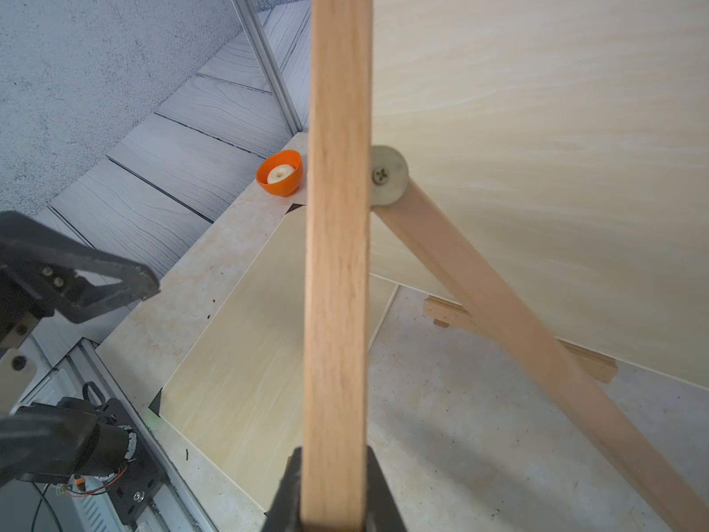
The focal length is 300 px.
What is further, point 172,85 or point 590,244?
point 172,85

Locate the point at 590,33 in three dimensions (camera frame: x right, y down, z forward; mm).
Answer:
(149, -137, 209)

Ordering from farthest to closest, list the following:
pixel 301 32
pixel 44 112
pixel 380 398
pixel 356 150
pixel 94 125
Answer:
1. pixel 301 32
2. pixel 94 125
3. pixel 44 112
4. pixel 380 398
5. pixel 356 150

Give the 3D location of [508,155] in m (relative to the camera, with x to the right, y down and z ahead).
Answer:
(0.129, -0.086, 0.267)

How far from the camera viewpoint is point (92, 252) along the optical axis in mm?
153

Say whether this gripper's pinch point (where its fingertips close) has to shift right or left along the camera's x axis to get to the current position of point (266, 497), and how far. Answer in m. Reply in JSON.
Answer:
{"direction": "left", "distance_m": 0.102}

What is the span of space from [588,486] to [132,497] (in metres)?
0.536

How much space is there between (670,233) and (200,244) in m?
0.731

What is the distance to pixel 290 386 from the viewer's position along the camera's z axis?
1.360 feet

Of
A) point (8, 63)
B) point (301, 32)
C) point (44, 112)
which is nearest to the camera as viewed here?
point (8, 63)

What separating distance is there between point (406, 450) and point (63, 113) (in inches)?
30.29

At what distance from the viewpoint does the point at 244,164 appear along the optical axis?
0.781 m

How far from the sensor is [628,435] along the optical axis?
11.9cm

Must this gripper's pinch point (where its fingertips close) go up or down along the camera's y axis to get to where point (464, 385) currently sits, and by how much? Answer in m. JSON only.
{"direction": "down", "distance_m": 0.079}

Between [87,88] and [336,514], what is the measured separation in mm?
773

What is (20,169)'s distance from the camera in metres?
0.497

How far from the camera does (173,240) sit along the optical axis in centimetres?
70.1

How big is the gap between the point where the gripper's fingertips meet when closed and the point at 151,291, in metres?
0.136

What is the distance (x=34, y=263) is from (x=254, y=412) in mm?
324

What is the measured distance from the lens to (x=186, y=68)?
0.649 metres

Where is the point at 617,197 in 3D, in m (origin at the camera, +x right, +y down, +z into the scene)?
(0.197, -0.047, 0.241)

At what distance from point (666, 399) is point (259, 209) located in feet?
2.269

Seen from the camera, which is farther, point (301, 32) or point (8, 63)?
point (301, 32)

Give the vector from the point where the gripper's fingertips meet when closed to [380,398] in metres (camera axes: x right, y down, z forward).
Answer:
(0.038, 0.102, 0.283)

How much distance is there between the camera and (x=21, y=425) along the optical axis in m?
0.111

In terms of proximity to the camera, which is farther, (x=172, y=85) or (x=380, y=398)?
(x=172, y=85)

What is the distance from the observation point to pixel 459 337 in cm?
39.4
